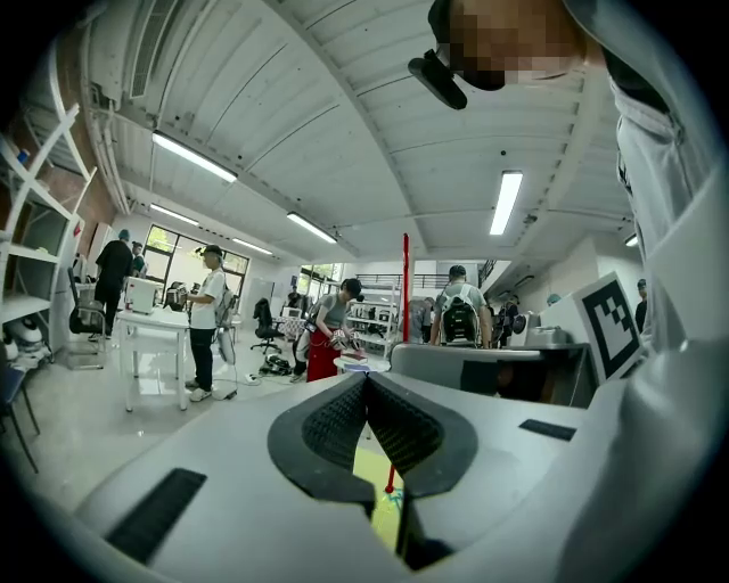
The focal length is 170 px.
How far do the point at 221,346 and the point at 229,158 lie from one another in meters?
2.687

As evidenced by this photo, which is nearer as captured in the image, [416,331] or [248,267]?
[416,331]

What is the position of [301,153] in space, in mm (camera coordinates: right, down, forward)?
(-867, -1836, 1852)

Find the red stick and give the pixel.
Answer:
[406, 287]

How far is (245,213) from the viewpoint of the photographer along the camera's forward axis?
10.687ft

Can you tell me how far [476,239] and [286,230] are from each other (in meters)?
4.532

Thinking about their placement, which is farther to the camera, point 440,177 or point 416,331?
point 416,331

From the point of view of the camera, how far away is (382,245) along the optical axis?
432.5 cm

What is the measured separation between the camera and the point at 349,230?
12.481 feet

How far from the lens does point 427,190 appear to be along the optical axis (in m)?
2.333

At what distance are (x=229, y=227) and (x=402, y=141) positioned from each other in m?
4.467

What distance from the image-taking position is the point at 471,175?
1.861m

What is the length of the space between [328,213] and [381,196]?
1.189 m

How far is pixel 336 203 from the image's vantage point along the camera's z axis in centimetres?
292.1

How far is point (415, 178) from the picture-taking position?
214.0cm

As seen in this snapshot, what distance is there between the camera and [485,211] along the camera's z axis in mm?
2460

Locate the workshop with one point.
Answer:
(206, 331)

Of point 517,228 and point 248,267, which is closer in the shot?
point 517,228

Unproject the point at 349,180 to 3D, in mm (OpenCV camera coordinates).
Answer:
(-261, -1674, 2343)
